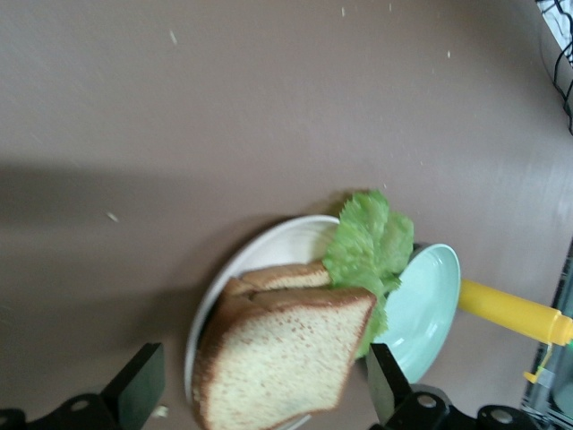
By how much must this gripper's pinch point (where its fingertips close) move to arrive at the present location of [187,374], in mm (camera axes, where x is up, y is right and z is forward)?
(-43, -59, 71)

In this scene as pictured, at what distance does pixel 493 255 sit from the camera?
656 mm

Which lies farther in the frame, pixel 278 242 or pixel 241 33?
pixel 278 242

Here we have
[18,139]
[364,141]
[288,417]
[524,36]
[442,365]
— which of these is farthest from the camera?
[442,365]

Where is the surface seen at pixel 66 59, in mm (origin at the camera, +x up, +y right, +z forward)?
(79, -111, 171)

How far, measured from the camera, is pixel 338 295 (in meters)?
0.265

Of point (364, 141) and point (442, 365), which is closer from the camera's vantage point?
point (364, 141)

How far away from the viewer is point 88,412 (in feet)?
0.328

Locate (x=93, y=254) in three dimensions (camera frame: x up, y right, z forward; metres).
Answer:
(-0.021, -0.114, 0.200)

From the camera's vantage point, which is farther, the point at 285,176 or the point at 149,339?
the point at 285,176

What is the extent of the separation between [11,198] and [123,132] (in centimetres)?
6.4

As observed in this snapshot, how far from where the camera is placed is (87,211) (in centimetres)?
19.3

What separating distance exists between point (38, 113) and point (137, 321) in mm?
134

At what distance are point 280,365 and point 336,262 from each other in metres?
0.096

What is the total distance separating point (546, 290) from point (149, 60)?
4.198ft

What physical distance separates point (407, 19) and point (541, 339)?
1.453 feet

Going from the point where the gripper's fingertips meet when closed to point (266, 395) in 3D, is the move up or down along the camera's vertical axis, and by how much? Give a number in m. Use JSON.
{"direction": "down", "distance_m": 0.058}

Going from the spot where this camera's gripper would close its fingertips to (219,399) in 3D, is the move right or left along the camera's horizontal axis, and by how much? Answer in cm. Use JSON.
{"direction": "left", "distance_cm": 3.3}

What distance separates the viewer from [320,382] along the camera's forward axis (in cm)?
26.6

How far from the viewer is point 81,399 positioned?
0.105 meters

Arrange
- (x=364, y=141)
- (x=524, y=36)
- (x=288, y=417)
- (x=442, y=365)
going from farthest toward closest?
(x=442, y=365) > (x=524, y=36) > (x=364, y=141) > (x=288, y=417)

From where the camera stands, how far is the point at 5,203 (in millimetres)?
168

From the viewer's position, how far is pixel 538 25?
1.800 feet

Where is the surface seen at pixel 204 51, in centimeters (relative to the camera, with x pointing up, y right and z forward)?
(10.4, -5.3, 21.5)

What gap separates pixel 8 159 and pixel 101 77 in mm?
61

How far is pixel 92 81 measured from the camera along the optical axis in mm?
180

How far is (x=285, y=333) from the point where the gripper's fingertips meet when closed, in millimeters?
70
